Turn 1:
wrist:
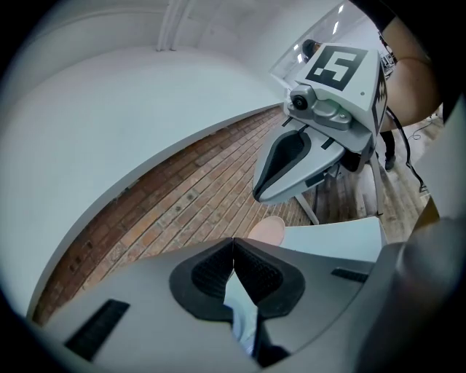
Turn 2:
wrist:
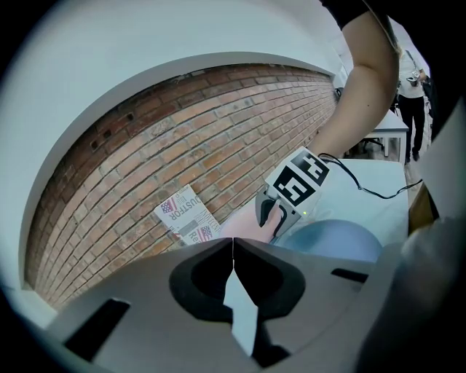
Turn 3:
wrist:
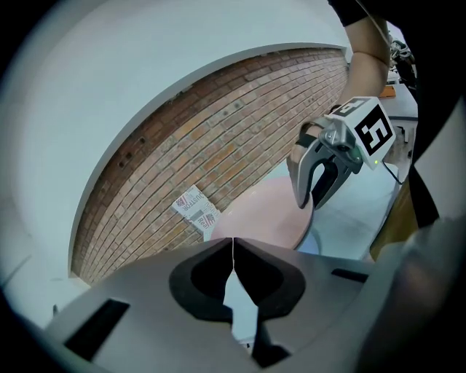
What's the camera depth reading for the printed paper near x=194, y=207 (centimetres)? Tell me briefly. It's about 63.4 cm away.
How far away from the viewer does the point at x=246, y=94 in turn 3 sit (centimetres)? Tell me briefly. It's about 59.2 cm away.
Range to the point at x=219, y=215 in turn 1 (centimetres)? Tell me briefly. Close to 65.0 cm.
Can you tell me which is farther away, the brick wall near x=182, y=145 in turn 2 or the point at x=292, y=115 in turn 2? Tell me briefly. The point at x=292, y=115 in turn 2 is the more distant one.
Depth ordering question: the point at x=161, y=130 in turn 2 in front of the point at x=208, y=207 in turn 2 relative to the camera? Yes
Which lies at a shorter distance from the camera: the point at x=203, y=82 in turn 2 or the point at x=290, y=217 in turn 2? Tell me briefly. The point at x=290, y=217 in turn 2, by the look of it.
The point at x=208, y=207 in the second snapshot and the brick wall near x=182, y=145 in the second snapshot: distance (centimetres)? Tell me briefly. Approximately 31.5 cm.
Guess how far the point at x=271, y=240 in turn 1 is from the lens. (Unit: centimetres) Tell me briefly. Around 55.8 cm.
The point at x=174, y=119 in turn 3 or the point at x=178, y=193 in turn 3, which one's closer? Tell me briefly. The point at x=174, y=119 in turn 3, I think.
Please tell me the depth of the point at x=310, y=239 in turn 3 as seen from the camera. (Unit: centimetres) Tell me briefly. It's roughly 27.6 cm from the lens.
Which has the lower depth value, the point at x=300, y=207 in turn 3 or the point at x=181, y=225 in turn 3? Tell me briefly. Closer: the point at x=300, y=207 in turn 3
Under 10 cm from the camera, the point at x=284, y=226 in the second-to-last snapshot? No
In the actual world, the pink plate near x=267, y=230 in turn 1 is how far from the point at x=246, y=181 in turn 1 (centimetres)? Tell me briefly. It's about 39.2 cm.
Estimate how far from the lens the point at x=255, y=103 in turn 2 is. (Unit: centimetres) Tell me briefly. It's roughly 58.1 cm from the lens.
